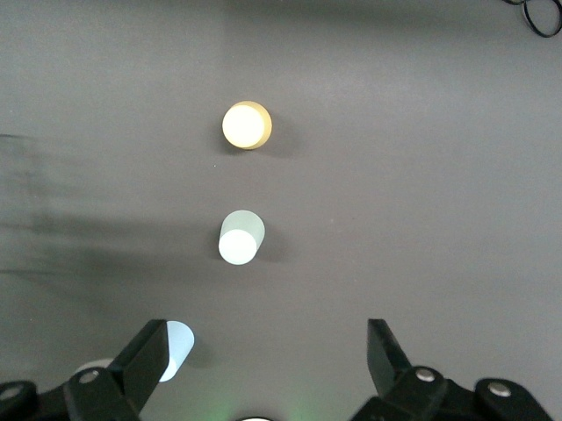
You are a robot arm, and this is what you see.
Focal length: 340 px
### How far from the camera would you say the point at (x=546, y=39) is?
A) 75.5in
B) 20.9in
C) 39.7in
B)

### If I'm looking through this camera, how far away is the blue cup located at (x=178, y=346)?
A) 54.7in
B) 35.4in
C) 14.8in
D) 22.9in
D)

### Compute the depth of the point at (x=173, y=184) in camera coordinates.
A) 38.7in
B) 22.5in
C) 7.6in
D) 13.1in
B)

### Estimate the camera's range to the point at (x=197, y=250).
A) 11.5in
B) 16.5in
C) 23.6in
C)

